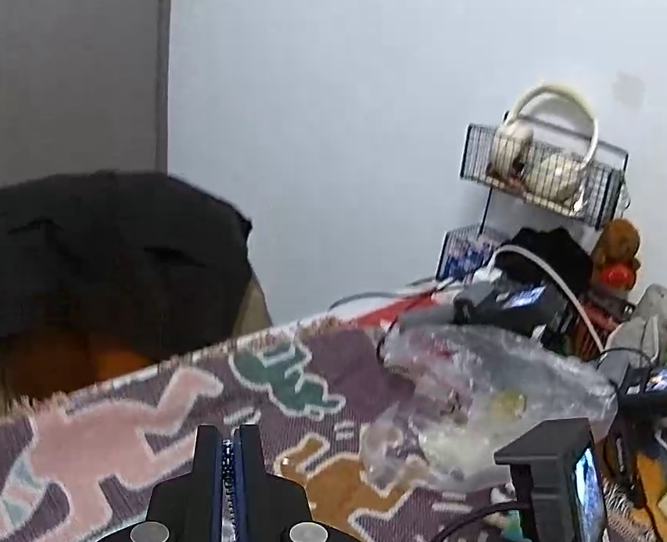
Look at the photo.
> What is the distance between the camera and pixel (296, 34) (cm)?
114.5 centimeters from the camera.
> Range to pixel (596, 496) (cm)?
It's about 20.2 centimeters away.
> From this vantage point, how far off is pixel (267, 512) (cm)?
The depth is 8.3 centimeters.
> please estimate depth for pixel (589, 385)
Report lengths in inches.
Roughly 17.3 inches.
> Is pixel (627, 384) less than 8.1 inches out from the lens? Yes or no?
no
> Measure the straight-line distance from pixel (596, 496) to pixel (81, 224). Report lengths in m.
Estimated: 0.629 meters.
